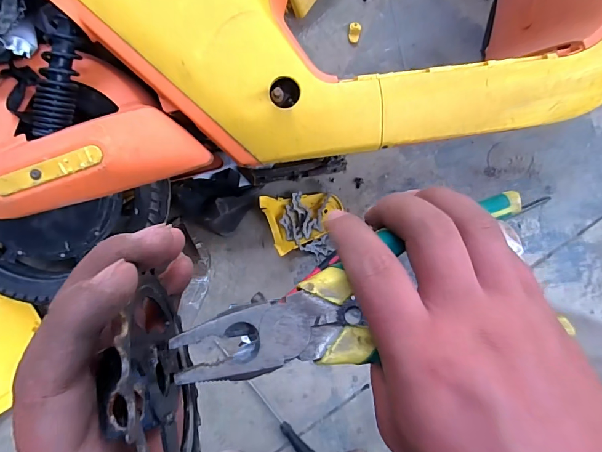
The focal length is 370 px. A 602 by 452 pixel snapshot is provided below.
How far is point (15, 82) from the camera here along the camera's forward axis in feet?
1.567

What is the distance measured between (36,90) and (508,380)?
2.007 ft

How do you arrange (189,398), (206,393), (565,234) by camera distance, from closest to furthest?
(189,398)
(206,393)
(565,234)

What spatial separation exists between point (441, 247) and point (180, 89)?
427mm

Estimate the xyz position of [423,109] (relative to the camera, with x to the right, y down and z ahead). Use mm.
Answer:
(169, -163, 505)

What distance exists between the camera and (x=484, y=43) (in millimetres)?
772

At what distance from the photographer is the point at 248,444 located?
2.354ft

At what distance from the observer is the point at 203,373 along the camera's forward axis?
0.156m

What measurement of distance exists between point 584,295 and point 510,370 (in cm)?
78.1

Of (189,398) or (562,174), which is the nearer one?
(189,398)

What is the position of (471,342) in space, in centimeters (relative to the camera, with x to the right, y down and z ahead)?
(6.7, 4.5, 15.1)

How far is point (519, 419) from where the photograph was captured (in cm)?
14.6

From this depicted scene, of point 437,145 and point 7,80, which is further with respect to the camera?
point 437,145

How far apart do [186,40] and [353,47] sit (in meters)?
0.448

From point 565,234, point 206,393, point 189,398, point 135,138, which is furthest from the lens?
point 565,234

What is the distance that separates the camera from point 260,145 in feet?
1.680

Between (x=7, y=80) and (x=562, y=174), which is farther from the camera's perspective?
(x=562, y=174)

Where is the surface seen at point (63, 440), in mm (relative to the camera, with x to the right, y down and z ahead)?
(-76, 68, 118)

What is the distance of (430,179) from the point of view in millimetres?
773

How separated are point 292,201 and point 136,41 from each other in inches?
15.29

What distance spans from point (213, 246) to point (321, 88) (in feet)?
1.274

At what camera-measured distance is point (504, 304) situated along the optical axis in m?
0.159

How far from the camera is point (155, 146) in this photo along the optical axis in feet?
1.590
